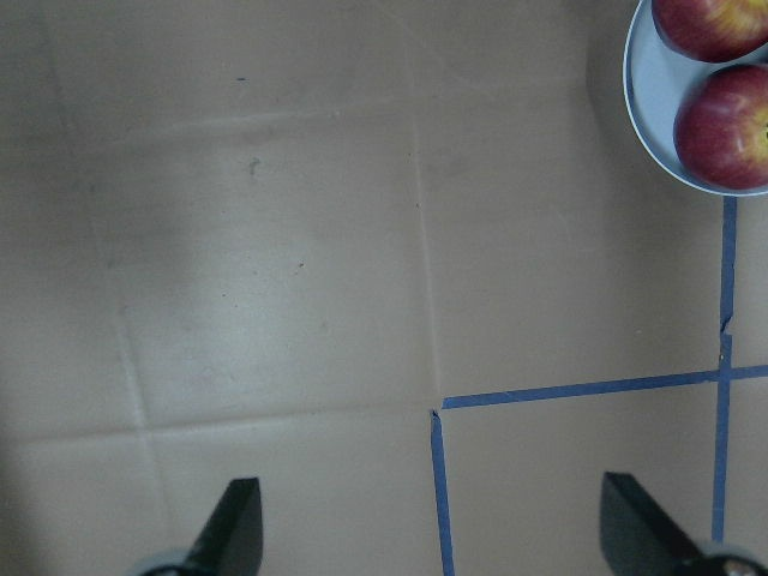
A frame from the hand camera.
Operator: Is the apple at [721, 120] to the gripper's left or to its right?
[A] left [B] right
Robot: [B]
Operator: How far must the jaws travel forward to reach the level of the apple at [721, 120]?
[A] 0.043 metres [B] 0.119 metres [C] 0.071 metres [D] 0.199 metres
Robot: [D]
